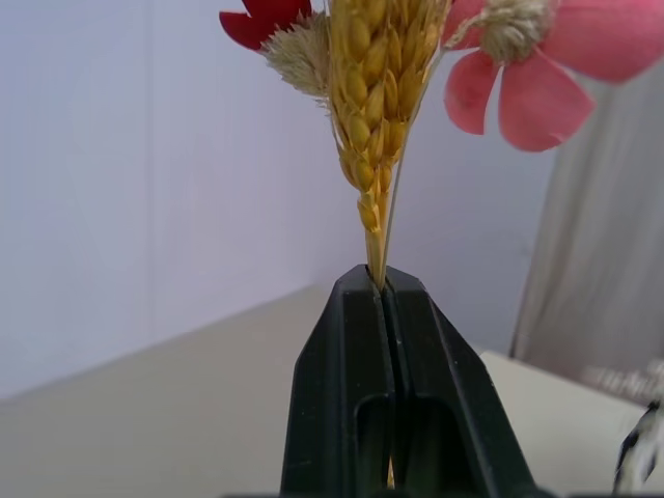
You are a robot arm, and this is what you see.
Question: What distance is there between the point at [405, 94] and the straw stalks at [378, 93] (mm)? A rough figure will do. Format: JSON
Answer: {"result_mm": 6}

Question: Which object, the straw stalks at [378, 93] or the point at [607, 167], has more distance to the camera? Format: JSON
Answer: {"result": "point at [607, 167]"}

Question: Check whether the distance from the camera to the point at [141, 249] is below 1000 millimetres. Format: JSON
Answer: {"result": true}

